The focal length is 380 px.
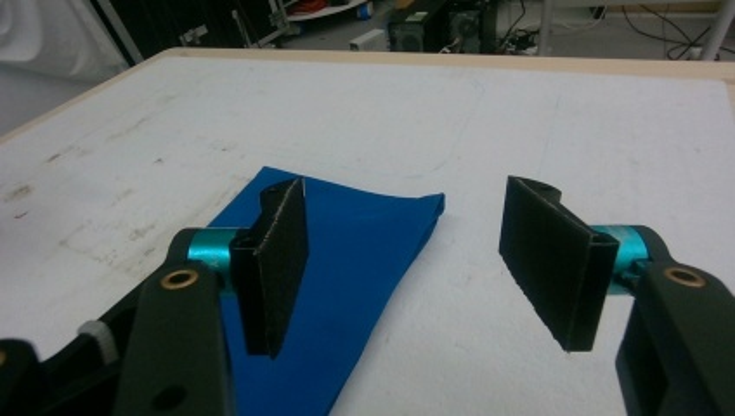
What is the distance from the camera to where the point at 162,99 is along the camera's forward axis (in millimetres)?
535

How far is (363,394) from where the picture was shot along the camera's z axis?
0.624ft

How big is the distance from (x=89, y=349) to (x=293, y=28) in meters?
2.872

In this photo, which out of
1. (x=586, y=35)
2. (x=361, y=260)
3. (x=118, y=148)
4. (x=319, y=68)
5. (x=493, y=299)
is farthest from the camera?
(x=586, y=35)

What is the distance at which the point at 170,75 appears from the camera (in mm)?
603

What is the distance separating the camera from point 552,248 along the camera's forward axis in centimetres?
8.4

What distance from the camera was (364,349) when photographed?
0.681ft

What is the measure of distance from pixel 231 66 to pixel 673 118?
21.92 inches

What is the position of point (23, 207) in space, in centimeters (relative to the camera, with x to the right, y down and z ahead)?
(-35.4, 0.0, 38.6)

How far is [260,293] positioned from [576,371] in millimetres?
171

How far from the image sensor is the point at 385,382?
0.192 meters

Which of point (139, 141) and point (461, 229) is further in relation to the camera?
point (139, 141)

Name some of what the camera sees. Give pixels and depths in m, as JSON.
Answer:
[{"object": "blue cloth", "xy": [364, 260], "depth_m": 0.241}]

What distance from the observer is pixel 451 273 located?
0.233m

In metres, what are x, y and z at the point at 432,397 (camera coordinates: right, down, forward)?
(0.032, 0.093, 0.183)

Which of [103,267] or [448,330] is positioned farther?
[103,267]

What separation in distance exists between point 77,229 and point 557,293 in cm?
39.7

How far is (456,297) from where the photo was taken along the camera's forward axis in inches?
8.67
